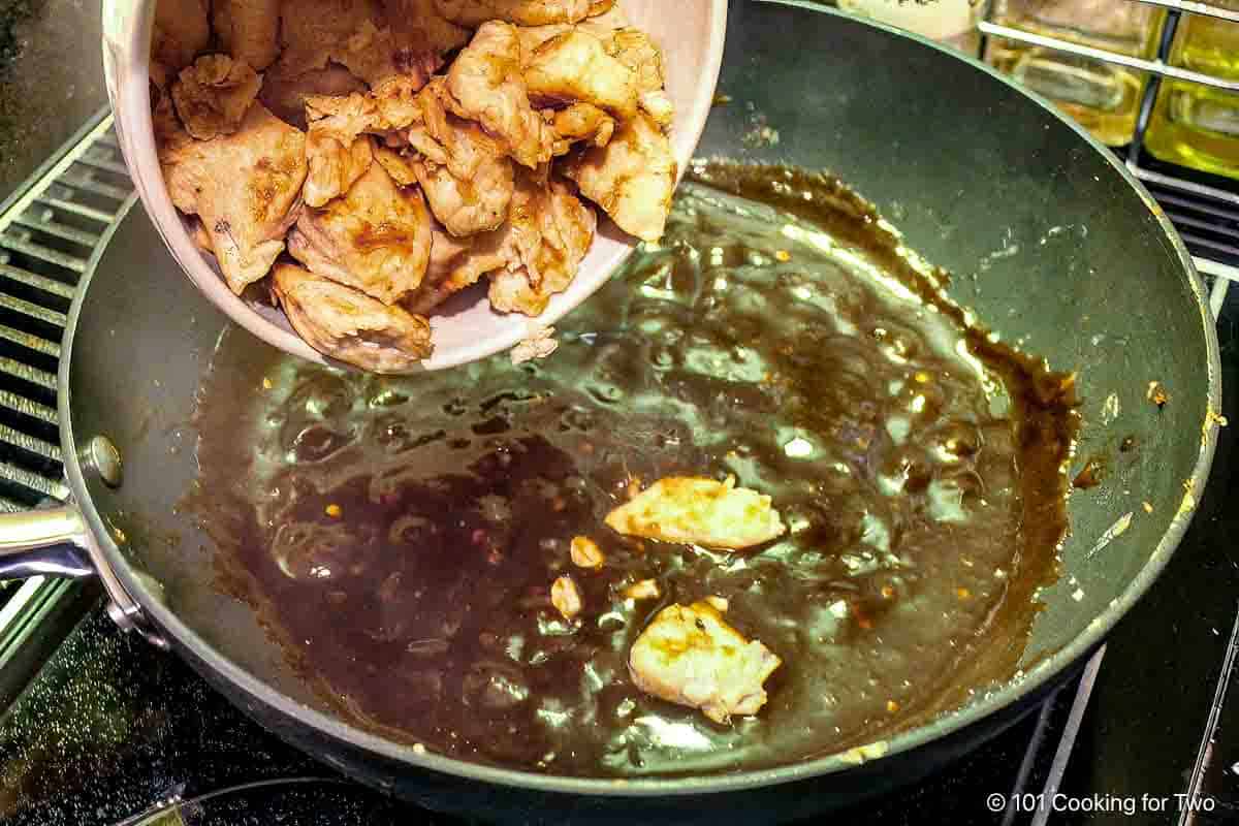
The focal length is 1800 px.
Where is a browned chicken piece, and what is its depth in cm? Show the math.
Pixel: (242, 190)
Opposite edges: (240, 293), (252, 105)
Size in the image = √((252 − 240)² + (293 − 105)²) = 188 px
Physical size ≈ 4.5 cm
Depth = focal length × physical size / size in the image = 1800 × 4.5 / 188 = 43.1 cm
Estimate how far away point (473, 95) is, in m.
0.436
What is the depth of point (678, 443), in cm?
50.2
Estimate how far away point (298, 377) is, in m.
0.521
